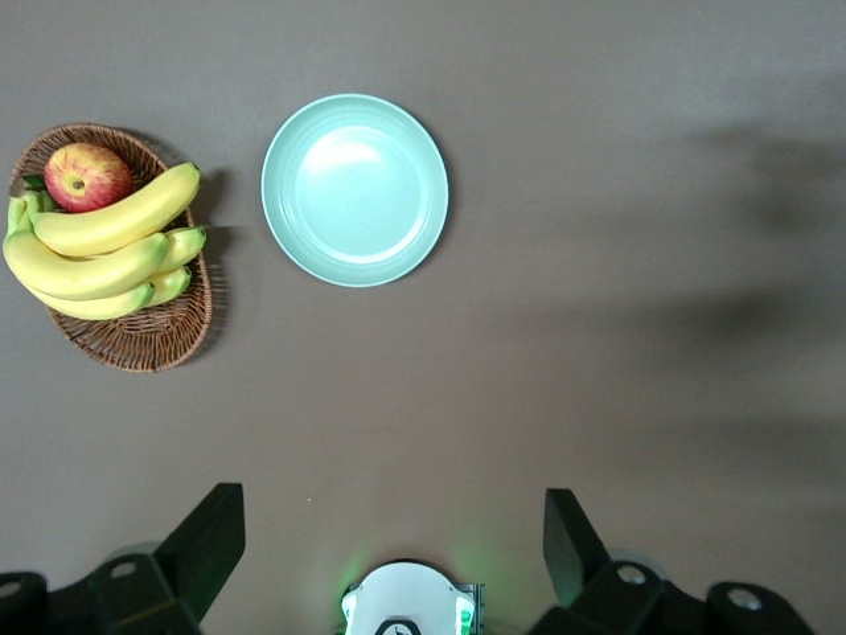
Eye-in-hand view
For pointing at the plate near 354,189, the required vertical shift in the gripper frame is up.
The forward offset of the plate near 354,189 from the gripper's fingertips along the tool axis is 41 centimetres.
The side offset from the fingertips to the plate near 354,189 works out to 7 centimetres left.
